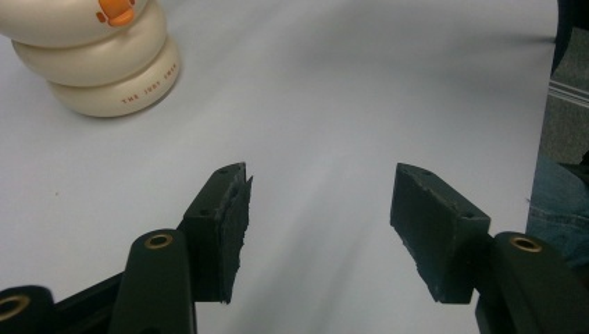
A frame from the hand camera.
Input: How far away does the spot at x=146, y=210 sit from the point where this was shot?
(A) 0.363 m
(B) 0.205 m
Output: (B) 0.205 m
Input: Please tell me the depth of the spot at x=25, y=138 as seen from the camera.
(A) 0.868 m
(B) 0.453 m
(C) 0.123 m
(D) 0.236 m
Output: (D) 0.236 m
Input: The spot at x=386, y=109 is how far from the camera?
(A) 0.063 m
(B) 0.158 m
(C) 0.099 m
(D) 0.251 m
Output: (D) 0.251 m
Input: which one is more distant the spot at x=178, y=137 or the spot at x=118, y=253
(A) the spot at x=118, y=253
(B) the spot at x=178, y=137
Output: (B) the spot at x=178, y=137
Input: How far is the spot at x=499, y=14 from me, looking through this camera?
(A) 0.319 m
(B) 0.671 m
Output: (A) 0.319 m
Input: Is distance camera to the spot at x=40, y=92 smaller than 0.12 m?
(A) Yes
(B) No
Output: (B) No
